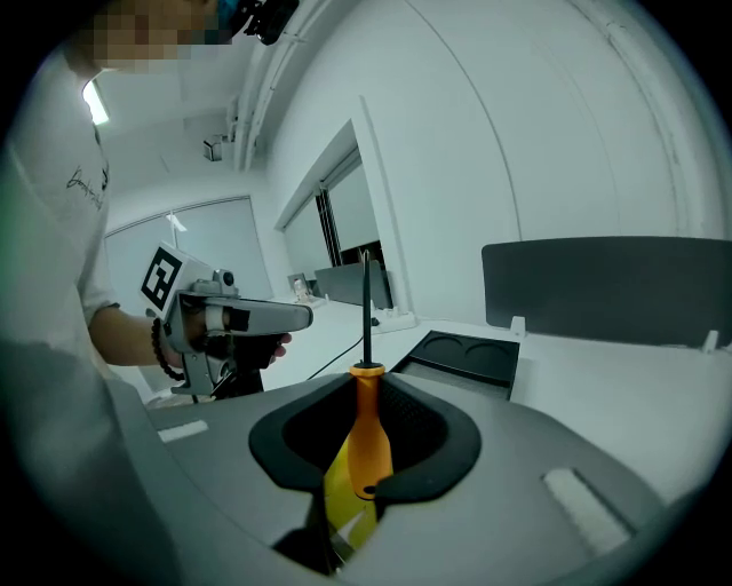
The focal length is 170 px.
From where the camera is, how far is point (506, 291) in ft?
1.254

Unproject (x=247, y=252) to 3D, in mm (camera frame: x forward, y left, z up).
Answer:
(2169, 1730, 529)

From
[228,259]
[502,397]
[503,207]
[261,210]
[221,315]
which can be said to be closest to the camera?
[221,315]

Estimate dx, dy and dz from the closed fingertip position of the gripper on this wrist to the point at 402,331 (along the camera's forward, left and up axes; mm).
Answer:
(491, -129, -97)

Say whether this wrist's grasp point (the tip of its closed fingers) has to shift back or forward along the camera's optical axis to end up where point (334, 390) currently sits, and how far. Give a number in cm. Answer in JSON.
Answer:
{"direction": "back", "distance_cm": 2.2}

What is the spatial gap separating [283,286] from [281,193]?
4.325 feet

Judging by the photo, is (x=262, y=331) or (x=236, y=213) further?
(x=236, y=213)

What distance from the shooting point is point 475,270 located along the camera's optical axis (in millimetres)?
532

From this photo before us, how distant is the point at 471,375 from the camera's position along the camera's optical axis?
0.800 feet

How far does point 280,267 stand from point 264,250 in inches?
13.76

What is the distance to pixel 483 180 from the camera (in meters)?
0.419

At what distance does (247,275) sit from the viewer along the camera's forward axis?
7.153 ft

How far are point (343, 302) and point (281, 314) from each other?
3.349 ft

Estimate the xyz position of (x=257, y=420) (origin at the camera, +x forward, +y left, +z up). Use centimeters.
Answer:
(4.7, 4.0, -4.8)

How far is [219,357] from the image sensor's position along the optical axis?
148 mm

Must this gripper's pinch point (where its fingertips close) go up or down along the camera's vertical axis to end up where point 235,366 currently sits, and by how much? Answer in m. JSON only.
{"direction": "down", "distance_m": 0.043}

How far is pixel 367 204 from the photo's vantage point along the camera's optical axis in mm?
1065

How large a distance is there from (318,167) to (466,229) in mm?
1143

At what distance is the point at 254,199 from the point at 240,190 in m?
0.262

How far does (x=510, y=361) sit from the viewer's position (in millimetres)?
233

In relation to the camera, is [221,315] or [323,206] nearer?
[221,315]

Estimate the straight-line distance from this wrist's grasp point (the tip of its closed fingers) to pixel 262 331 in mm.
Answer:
101

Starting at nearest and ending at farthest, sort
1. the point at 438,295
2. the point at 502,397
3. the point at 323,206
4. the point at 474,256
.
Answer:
the point at 502,397 → the point at 474,256 → the point at 438,295 → the point at 323,206

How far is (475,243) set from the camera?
506 mm

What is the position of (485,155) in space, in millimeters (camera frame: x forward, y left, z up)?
(383, -357, 406)

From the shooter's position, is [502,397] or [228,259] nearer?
[502,397]

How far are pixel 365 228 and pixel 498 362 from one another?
1.082 metres
